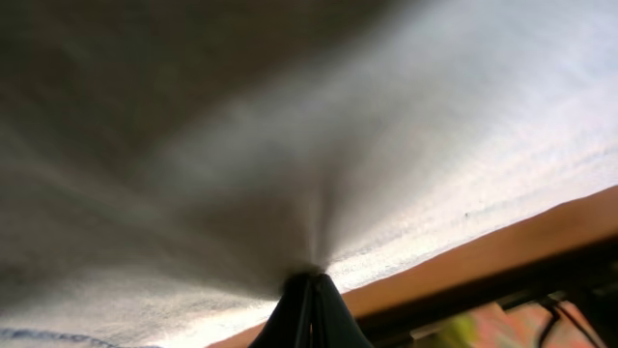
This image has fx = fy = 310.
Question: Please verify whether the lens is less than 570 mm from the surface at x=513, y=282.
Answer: Yes

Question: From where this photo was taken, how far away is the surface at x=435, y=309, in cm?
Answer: 24.0 cm.

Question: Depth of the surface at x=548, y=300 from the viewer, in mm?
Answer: It's 270 mm away.

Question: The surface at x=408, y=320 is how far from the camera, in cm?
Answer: Roughly 23.8 cm.

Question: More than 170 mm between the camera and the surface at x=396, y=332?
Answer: Yes

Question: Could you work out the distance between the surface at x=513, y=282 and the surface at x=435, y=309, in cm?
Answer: Roughly 7.0 cm.

